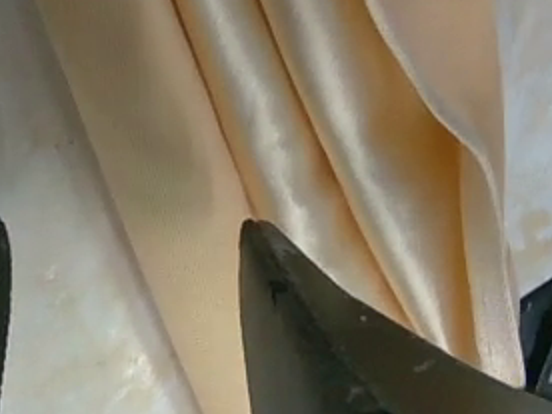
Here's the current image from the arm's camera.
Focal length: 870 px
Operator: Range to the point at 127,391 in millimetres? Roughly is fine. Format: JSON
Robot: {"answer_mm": 211}
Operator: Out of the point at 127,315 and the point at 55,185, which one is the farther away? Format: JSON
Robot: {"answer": "point at 127,315"}
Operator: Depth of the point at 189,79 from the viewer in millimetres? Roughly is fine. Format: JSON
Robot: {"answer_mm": 148}
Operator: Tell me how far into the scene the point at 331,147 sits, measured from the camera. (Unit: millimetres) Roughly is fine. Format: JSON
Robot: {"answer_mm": 169}
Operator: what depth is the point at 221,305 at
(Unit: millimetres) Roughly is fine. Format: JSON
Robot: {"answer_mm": 189}
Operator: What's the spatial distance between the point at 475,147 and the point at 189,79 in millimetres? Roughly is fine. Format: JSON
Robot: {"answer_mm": 66}
